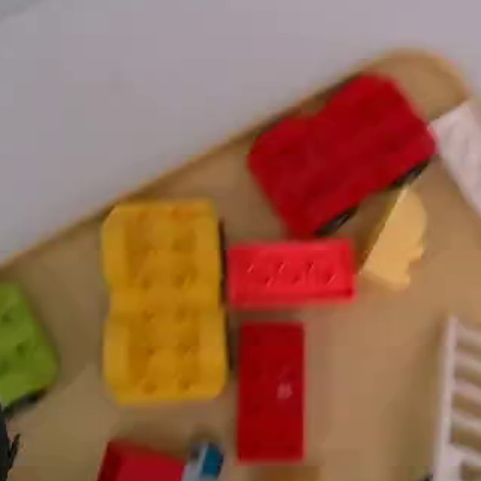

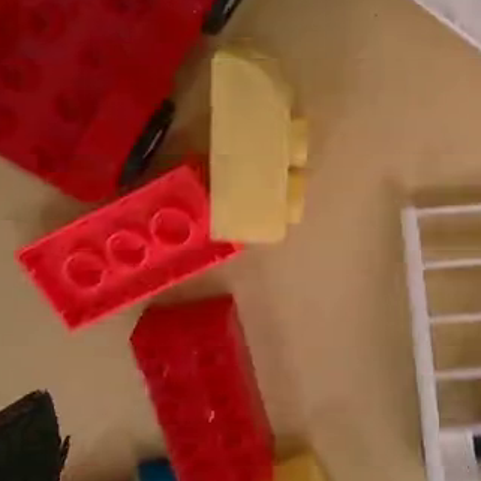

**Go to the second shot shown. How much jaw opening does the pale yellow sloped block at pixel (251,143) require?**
To fit around the pale yellow sloped block at pixel (251,143), the fingers should spread 2.6 centimetres.

